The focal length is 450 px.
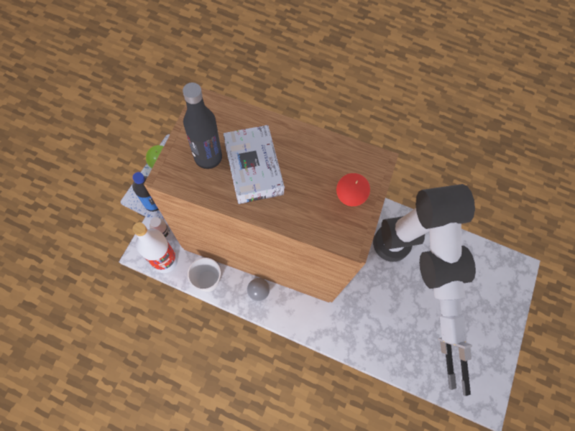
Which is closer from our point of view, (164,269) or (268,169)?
(268,169)

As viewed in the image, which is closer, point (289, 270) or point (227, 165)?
point (227, 165)

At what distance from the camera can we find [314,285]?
3.916ft

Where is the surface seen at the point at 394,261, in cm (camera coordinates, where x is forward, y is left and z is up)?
(136.8, -32.8, -13.9)

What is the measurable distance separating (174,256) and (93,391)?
1029 millimetres

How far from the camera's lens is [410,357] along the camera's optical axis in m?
1.284

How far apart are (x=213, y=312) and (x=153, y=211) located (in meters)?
0.815

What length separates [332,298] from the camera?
1258 millimetres

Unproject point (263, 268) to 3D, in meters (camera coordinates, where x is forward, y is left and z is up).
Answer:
(1.218, 0.065, -0.144)

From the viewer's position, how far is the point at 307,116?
245.9 cm

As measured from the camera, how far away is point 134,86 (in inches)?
97.29

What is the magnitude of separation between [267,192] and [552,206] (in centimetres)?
202.8

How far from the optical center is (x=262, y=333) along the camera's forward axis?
2042 mm

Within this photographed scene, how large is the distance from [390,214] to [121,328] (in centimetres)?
132.8

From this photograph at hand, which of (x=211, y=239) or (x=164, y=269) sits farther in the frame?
(x=164, y=269)

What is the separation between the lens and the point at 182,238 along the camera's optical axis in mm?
1225

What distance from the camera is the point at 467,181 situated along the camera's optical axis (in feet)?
7.774
